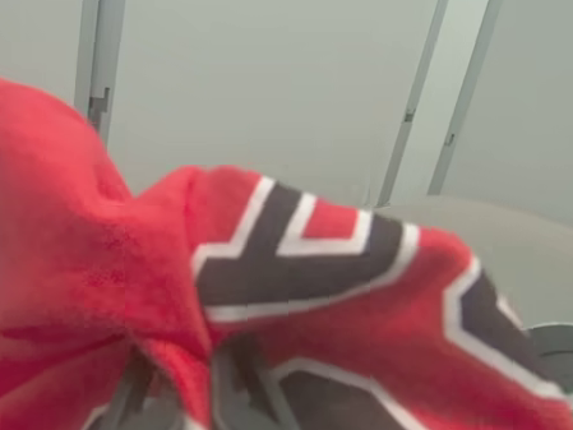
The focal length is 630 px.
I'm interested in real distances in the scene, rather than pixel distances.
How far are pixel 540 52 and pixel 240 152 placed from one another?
81.3 centimetres

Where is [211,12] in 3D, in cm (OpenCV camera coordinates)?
(-12.0, -32.0, 101.4)

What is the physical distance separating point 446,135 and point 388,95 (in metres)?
0.206

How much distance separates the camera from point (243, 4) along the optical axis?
1070 millimetres

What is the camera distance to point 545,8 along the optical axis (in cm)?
155.4

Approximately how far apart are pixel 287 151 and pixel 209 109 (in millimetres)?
288

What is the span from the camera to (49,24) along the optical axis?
77.8 centimetres

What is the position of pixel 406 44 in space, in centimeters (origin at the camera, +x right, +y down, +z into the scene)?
(28.6, -41.2, 160.7)

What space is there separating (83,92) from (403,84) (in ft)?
3.334

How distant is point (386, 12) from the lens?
57.87 inches

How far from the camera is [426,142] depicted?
1731 mm

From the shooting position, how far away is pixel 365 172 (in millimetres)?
1671

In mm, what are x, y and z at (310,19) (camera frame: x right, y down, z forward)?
(43, -369, 1241)

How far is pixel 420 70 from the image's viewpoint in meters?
1.686

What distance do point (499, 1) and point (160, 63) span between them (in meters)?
0.987

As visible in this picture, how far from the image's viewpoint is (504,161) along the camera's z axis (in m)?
1.632

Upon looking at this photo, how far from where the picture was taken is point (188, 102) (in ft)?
3.403
